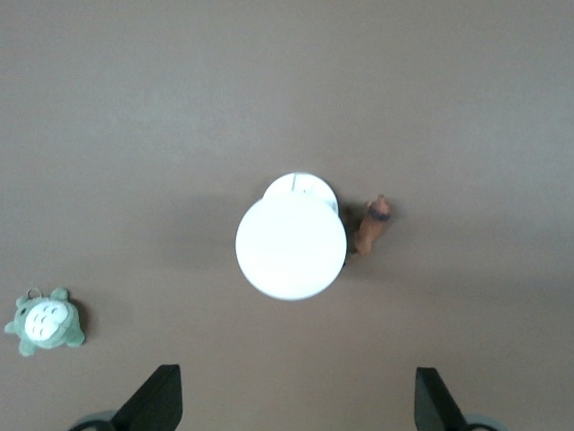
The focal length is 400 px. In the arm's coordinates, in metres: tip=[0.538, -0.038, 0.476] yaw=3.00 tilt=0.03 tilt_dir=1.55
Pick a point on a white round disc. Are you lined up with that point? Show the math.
White round disc: pixel (292, 243)
Where the gripper would land: (313, 271)
Error right in the picture: about -0.021 m
Error up in the picture: about 0.029 m
Picture right, in the arm's axes = (cos(yaw), sin(yaw)) = (cos(3.00), sin(3.00)) = (-0.990, 0.141)
Picture up, in the arm's axes = (-sin(yaw), cos(yaw)) = (-0.141, -0.990)
Move = error right * picture right + error up * picture up = -0.021 * (-0.990, 0.141) + 0.029 * (-0.141, -0.990) = (0.017, -0.032) m
Goal = tip + move = (0.538, -0.038) + (0.017, -0.032) = (0.555, -0.070) m
Length of the move = sqrt(0.017^2 + (-0.032)^2) = 0.036 m
Lined up (within 0.02 m)? 0.036 >= 0.02, so no
